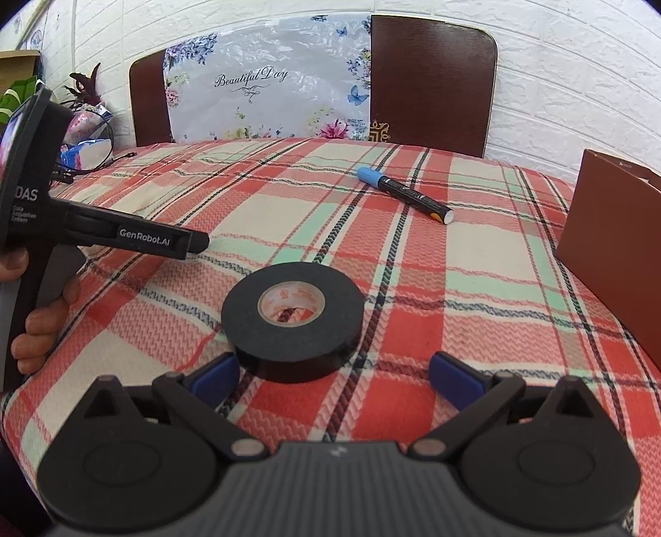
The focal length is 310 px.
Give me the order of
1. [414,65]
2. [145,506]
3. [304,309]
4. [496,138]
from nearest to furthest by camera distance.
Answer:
1. [145,506]
2. [304,309]
3. [414,65]
4. [496,138]

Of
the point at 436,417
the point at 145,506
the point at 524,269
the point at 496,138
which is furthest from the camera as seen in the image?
the point at 496,138

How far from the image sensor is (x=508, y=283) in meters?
0.197

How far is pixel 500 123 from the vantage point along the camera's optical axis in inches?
16.90

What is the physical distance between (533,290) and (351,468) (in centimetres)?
20.2

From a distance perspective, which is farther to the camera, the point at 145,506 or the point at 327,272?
the point at 327,272

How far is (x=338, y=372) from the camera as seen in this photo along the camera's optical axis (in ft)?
0.475

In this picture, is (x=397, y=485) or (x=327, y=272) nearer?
(x=397, y=485)

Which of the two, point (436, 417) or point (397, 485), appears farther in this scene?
point (436, 417)

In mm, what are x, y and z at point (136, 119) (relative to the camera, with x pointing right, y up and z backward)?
(-539, 440, -603)

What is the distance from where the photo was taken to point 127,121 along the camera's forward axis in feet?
2.040

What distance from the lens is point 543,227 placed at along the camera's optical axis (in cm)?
26.6

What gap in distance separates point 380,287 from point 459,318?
2.11 inches

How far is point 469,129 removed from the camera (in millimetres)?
435

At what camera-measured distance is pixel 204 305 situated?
180mm

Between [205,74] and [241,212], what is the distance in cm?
46.5

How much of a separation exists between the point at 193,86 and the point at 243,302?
622 millimetres

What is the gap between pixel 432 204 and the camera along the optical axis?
27.0cm

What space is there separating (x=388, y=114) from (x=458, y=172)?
0.189m

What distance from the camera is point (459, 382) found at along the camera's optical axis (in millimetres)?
102

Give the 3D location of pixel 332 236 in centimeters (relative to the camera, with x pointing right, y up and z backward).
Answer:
(-0.5, 3.8, -24.4)

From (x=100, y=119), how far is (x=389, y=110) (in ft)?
2.472

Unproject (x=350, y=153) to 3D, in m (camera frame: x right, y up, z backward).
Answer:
(0.018, 0.189, -0.417)
